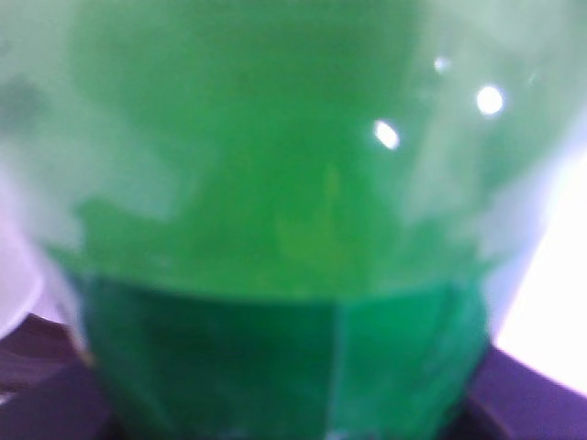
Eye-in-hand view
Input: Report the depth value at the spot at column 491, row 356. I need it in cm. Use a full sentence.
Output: The spot at column 491, row 356 lies at roughly 7.5 cm from the camera.
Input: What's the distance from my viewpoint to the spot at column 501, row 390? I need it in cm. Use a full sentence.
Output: The spot at column 501, row 390 is at a depth of 6.5 cm.
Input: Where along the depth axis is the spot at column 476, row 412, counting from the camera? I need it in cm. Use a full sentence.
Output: Along the camera's viewing axis, the spot at column 476, row 412 is 5.9 cm out.
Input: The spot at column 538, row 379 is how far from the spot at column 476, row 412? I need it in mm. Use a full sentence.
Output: The real-world distance between the spot at column 476, row 412 and the spot at column 538, row 379 is approximately 17 mm.
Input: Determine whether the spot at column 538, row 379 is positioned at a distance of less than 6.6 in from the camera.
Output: Yes.
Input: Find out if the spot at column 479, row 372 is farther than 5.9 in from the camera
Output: No.
